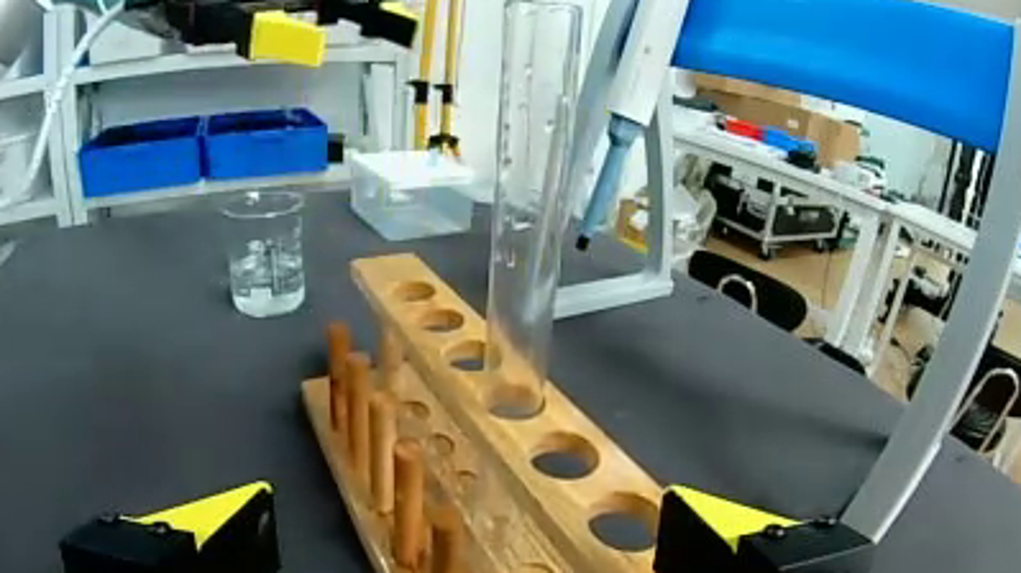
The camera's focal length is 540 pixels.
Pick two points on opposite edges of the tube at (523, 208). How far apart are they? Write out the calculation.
Real size ≈ 2.0 cm
Opposite edges: (495, 207), (569, 211)
Size in pixels = √((569 - 495)² + (211 - 207)²) = 74 px
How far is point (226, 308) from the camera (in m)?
0.40
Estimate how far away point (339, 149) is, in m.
1.85
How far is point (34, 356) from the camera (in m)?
0.30
